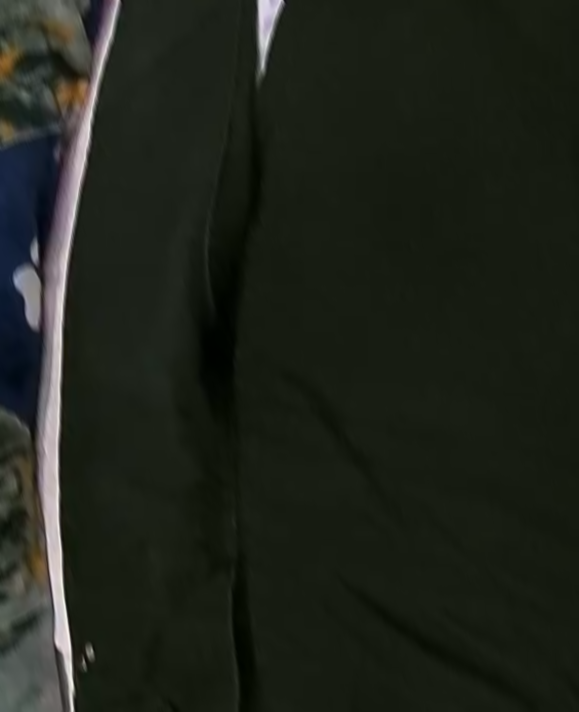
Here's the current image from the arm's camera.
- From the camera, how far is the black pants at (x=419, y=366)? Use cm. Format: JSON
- {"result_cm": 22.6}
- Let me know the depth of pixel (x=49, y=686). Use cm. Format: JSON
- {"result_cm": 42.0}
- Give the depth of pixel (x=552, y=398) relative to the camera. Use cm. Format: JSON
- {"result_cm": 18.5}
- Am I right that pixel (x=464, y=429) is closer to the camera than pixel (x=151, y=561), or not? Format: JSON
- {"result": true}
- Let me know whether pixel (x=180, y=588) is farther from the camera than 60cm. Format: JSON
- {"result": false}
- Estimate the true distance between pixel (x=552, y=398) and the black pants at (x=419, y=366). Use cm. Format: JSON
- {"result_cm": 5.5}
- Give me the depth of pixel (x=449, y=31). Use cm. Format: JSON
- {"result_cm": 24.3}
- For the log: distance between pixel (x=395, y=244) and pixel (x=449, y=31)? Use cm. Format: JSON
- {"result_cm": 10.2}
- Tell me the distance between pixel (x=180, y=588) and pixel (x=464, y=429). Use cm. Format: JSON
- {"result_cm": 17.6}
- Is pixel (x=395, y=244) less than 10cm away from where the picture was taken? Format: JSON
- {"result": false}
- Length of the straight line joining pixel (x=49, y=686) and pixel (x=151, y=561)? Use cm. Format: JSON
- {"result_cm": 20.4}
